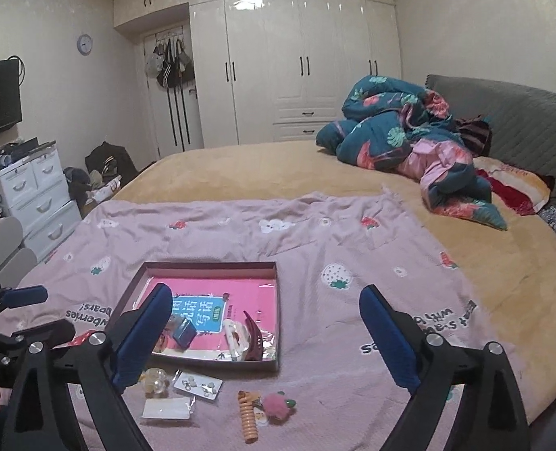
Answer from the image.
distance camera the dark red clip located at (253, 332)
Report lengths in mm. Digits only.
358
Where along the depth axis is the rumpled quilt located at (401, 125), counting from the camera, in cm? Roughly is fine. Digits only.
99
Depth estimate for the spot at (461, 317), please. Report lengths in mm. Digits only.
340
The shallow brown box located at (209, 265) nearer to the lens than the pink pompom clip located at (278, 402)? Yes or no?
no
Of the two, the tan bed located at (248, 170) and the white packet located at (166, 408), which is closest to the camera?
white packet
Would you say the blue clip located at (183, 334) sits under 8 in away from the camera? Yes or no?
no
